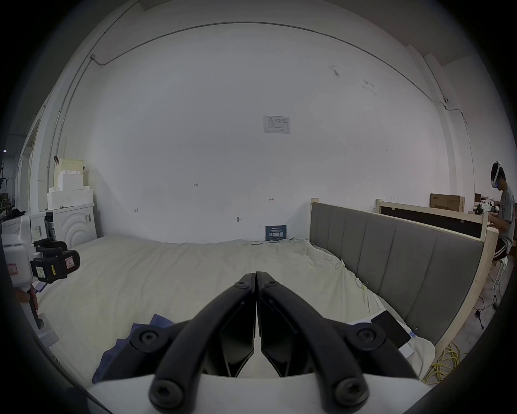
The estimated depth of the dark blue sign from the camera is 1.262 meters.
